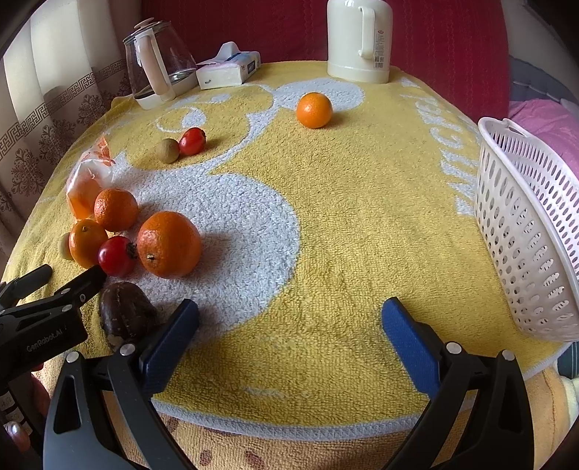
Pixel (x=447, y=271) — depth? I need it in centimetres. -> About 11.7 cm.
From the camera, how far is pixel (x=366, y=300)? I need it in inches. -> About 4.4 in.
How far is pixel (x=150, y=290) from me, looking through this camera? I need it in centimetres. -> About 12.2 cm.
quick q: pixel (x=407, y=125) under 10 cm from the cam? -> No.
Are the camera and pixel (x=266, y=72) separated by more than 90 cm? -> No.
